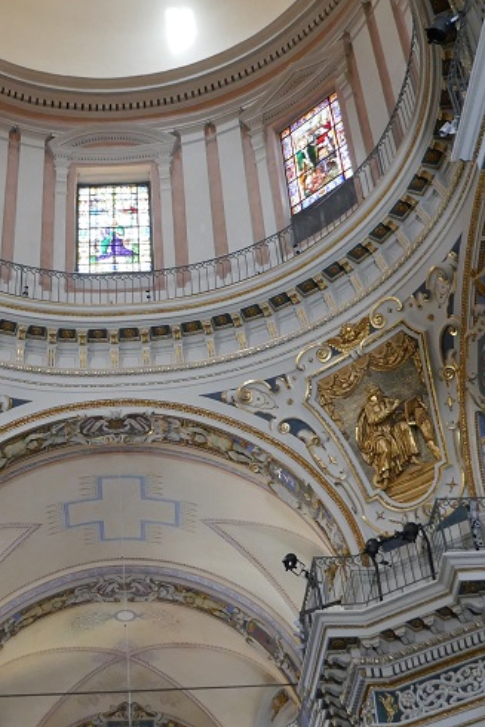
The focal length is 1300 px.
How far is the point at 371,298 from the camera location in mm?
15744

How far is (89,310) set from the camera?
16734 millimetres

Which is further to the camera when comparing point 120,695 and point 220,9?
point 120,695

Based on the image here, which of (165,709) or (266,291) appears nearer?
(266,291)

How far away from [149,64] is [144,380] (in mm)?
5541

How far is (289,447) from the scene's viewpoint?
1625cm

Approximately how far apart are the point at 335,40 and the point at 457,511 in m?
6.67

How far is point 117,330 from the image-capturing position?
16.6 meters

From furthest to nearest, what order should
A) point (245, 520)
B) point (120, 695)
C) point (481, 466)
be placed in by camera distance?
point (120, 695) > point (245, 520) > point (481, 466)

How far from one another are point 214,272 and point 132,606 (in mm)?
6864

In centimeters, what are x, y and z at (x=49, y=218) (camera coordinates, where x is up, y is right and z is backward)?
(201, -269, -1813)

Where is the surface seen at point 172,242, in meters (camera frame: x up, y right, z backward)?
(1.65, -0.97, -17.98)

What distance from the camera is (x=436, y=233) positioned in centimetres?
1501

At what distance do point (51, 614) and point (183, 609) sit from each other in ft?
7.27

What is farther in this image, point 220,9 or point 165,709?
point 165,709

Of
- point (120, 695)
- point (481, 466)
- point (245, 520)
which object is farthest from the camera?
point (120, 695)

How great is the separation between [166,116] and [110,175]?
3.84 ft

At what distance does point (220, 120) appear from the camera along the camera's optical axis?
18.8 meters

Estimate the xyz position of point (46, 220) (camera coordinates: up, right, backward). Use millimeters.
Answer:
(1990, -2729, -18092)

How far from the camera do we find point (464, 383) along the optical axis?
15271mm

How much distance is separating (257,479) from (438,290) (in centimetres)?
361

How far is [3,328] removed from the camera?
1634 cm

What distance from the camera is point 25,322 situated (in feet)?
53.6
